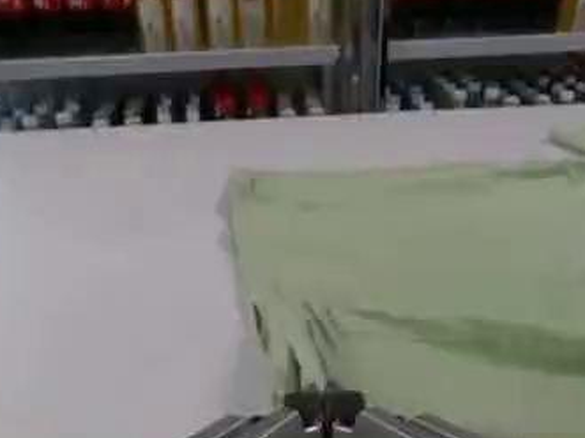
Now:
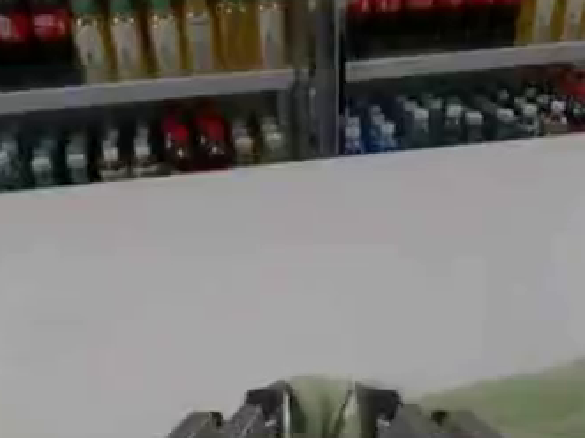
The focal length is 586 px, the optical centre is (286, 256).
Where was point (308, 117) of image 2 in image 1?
[350, 93]
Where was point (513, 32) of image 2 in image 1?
[555, 18]
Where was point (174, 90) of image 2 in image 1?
[225, 61]
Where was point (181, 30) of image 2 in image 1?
[235, 5]
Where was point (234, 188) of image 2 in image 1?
[274, 133]
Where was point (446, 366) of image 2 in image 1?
[434, 263]
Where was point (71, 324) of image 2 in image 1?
[136, 221]
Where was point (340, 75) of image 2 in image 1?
[382, 54]
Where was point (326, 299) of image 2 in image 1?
[343, 215]
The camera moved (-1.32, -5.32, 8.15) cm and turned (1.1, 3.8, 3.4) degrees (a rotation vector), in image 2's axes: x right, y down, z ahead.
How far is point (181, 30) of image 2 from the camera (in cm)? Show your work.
Same point in image 1: (235, 5)
Lens distortion: small
With the camera's turn undone = (235, 5) rotated by (-1.1, -3.8, -3.4) degrees = (182, 21)
Shift in y = 21 - 30 = -9 px, too small to triangulate
Depth ~ 116.8 cm
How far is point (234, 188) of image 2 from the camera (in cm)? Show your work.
Same point in image 1: (274, 133)
Lens distortion: small
With the camera's turn undone = (274, 133) rotated by (-1.1, -3.8, -3.4) degrees = (228, 146)
Shift in y = 146 - 188 = -42 px
Pixels from centre = 146 - 256 = -110 px
Depth = (focal length * move down - pixels from centre * move ahead) / shift = (586 * (-5.32) - (-110) * 8.15) / (-42) = (-3117.52 - (-896.5)) / (-42) = -2221.02 / (-42) = 52.9 cm
